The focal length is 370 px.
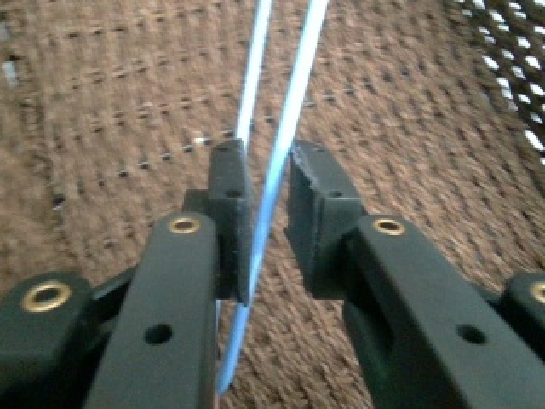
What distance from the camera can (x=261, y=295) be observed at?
0.17 meters

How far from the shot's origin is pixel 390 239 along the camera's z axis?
3.02 inches

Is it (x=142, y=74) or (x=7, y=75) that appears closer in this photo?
(x=7, y=75)

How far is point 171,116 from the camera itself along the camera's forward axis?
179 millimetres

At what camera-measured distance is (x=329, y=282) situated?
0.09 m

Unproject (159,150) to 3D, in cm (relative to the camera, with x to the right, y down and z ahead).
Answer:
(-5.5, -2.6, 17.3)

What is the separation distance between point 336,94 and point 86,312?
6.92 inches

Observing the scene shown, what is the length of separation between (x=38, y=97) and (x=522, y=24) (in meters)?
0.24

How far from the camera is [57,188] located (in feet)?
0.52

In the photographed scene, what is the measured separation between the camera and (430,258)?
72 millimetres

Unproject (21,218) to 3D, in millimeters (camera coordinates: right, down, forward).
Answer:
(-84, 5, 116)

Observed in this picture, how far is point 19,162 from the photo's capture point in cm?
13.4

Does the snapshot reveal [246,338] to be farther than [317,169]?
Yes

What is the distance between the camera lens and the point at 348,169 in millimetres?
194

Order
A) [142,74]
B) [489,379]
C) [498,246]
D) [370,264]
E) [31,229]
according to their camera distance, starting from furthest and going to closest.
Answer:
1. [498,246]
2. [142,74]
3. [31,229]
4. [370,264]
5. [489,379]

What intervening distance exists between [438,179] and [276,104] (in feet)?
0.31

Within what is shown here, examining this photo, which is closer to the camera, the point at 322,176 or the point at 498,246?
the point at 322,176

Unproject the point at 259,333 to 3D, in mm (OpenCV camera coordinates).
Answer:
(-6, 58, 167)

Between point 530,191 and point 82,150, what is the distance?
9.30 inches

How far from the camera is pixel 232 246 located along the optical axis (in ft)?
0.28

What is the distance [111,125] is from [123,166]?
21mm

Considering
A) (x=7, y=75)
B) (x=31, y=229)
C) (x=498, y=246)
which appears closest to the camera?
(x=31, y=229)

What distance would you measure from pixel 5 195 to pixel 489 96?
0.804 feet
